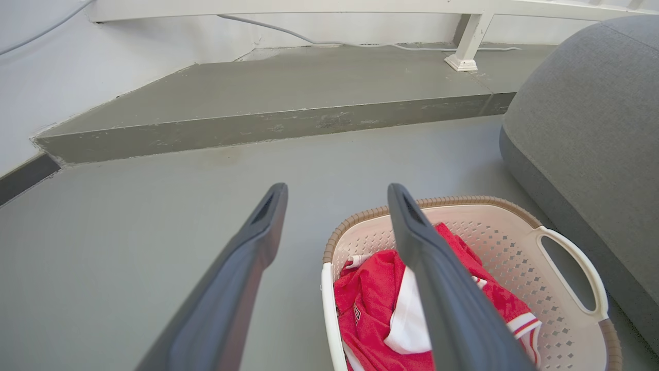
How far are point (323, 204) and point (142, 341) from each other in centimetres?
33.2

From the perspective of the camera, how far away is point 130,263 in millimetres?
390

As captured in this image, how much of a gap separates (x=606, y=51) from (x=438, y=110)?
313 millimetres

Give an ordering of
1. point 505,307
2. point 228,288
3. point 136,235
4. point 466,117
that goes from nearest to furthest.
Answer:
point 228,288
point 505,307
point 136,235
point 466,117

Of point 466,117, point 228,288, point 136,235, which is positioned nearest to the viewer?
point 228,288

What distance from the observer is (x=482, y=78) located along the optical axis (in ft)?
2.262

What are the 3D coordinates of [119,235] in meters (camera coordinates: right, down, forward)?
(-0.355, 0.098, 0.416)

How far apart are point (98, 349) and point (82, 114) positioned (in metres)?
0.438

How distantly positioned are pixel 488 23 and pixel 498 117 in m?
0.246

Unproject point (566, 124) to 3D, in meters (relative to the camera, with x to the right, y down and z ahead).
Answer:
(0.373, -0.084, 0.382)

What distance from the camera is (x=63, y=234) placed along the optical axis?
40.9 cm

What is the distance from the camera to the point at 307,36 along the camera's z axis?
0.742 metres

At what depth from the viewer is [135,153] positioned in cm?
51.7

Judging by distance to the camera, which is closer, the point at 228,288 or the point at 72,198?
the point at 228,288

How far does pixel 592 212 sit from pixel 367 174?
1.186ft

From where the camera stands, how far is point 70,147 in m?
0.469

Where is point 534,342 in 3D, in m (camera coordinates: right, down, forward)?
(0.238, 0.191, 0.279)

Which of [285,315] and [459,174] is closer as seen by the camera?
[285,315]

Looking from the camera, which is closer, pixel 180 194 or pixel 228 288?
pixel 228 288

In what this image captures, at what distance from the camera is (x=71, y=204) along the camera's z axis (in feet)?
1.458

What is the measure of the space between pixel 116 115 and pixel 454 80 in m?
0.794

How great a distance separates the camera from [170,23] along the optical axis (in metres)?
0.548

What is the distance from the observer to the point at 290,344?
33.9 cm
